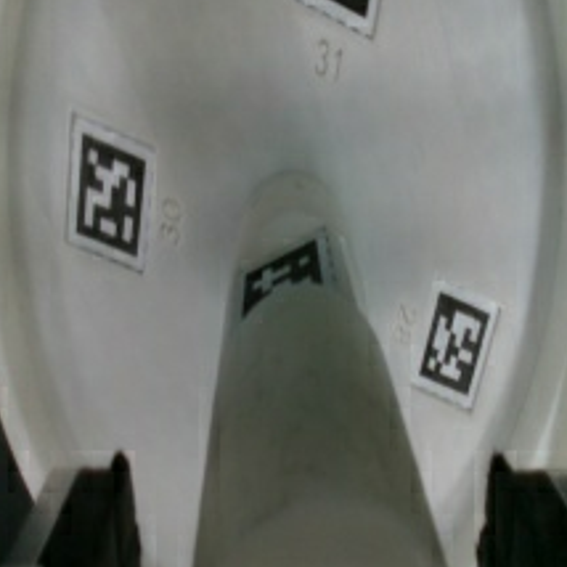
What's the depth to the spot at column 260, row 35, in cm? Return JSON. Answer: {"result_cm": 13.0}
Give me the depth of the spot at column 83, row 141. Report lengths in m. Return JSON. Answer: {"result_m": 0.135}
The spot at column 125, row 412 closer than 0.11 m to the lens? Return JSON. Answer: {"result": false}
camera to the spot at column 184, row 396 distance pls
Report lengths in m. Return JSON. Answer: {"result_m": 0.157}
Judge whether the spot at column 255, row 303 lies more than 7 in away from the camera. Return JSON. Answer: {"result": false}
